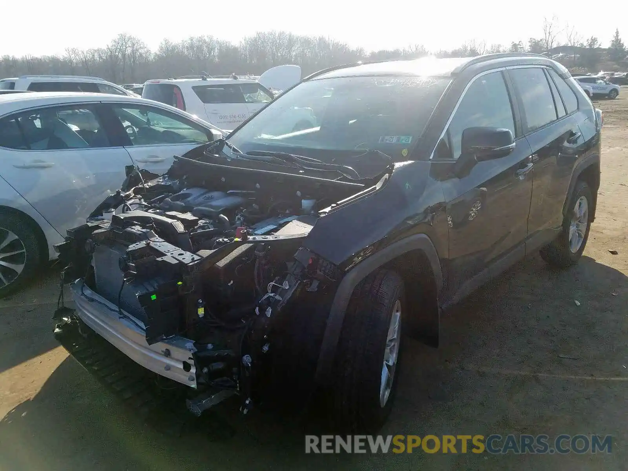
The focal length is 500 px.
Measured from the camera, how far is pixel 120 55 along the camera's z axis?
59.3 meters

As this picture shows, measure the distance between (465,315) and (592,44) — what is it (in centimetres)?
7277

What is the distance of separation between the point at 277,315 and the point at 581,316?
120 inches

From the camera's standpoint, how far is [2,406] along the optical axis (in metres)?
3.05

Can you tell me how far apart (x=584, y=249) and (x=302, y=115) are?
11.8ft

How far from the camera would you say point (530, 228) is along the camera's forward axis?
398 cm

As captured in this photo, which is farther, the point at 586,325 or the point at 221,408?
the point at 586,325

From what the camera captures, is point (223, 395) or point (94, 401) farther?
point (94, 401)

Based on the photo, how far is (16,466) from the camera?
2.59 meters

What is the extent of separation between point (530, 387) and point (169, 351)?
2.28m

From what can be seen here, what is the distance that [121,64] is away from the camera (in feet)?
193

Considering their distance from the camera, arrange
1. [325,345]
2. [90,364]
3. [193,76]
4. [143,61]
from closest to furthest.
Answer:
[325,345] → [90,364] → [193,76] → [143,61]

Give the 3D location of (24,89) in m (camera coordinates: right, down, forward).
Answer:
(-6.16, -3.11, 10.74)

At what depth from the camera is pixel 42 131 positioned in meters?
4.76

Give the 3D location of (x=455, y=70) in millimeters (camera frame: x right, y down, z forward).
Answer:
(980, -1146, 3498)

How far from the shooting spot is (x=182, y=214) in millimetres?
2961

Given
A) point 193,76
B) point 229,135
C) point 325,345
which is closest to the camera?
point 325,345

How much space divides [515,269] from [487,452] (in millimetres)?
2700

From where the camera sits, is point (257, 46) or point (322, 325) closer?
point (322, 325)

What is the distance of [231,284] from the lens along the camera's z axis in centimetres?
230

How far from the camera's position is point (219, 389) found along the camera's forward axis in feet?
7.34

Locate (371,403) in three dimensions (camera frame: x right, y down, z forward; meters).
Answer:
(0.28, 0.82, 2.46)

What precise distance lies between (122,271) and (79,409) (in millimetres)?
1040
